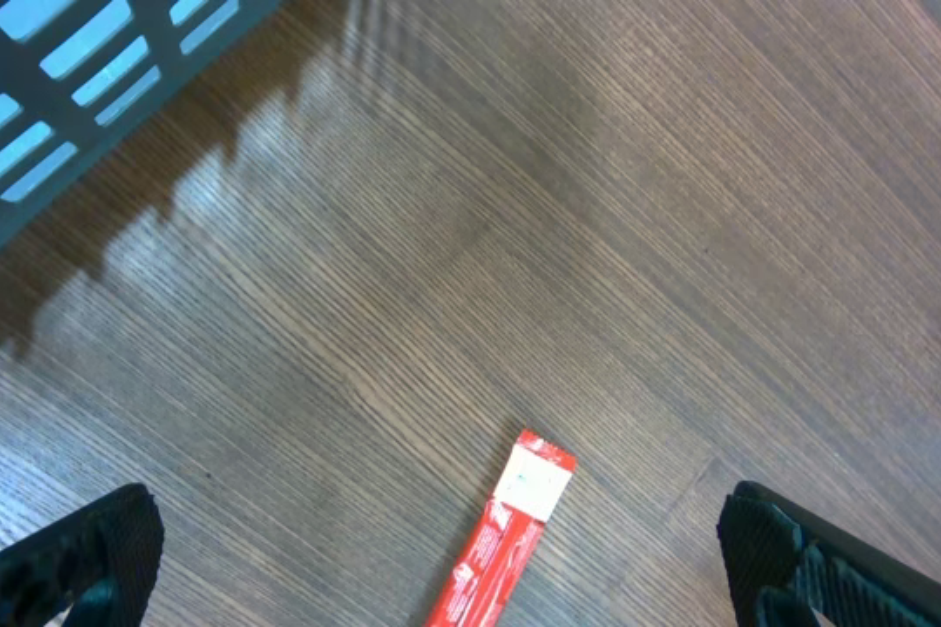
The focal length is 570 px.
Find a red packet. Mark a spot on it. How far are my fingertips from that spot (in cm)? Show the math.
Where the fingertips would meet: at (437, 515), depth ≈ 9.5 cm
Red packet: at (537, 472), depth ≈ 25.8 cm
Forward = object depth - fingertip depth = 25.8 - 9.5 = 16.3 cm
Right of the fingertips ≈ 4.4 cm
Down from the fingertips ≈ 3.8 cm
Straight-line distance = √(forward² + right² + down²) = √(16.3² + 4.4² + 3.8²) = 17.3 cm
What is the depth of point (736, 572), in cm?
9.1
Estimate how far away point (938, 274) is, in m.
0.323
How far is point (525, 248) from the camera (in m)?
0.268
